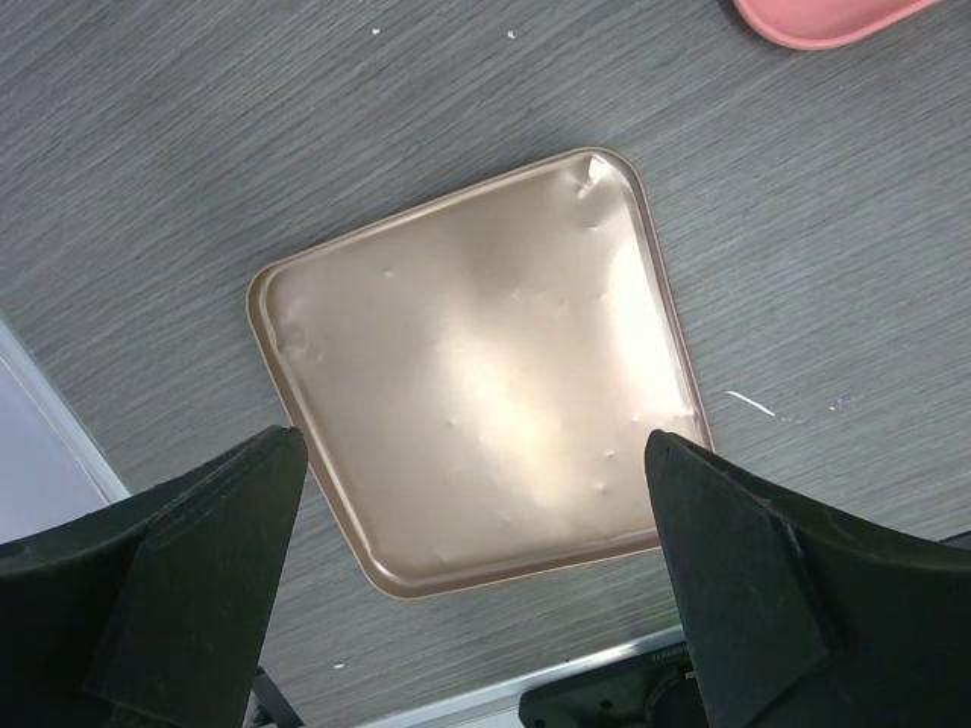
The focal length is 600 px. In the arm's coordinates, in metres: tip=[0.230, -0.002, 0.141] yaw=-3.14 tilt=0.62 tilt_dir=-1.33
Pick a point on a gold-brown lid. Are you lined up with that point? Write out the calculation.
Gold-brown lid: at (471, 379)
Where the gripper would land if lowered vertically: (521, 331)
Offset right in the picture ~ -0.023 m
Offset up in the picture ~ -0.024 m
Picture right, in the arm's axes = (cos(yaw), sin(yaw)) = (cos(-3.14), sin(-3.14)) = (-1.000, -0.002)
Picture up, in the arm's axes = (-sin(yaw), cos(yaw)) = (0.002, -1.000)
Move = offset right * picture right + offset up * picture up = -0.023 * (-1.000, -0.002) + (-0.024) * (0.002, -1.000) = (0.023, 0.024) m
Goal = tip + move = (0.230, -0.002) + (0.023, 0.024) = (0.253, 0.022) m
Length of the move = sqrt(0.023**2 + 0.024**2) = 0.033 m
Lined up (within 0.02 m)? 0.033 >= 0.02, so no
